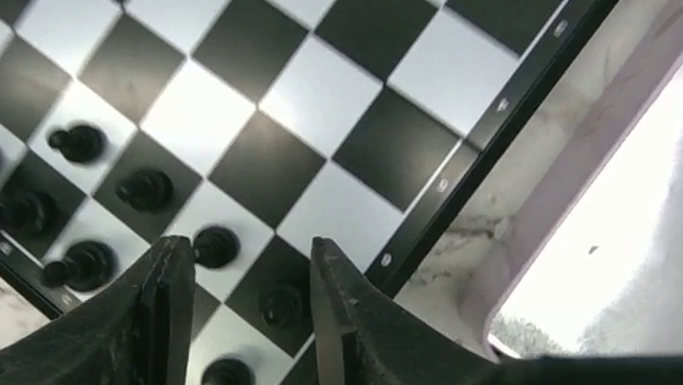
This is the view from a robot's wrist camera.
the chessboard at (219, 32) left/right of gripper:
left
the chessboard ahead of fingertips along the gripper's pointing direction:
10.2cm
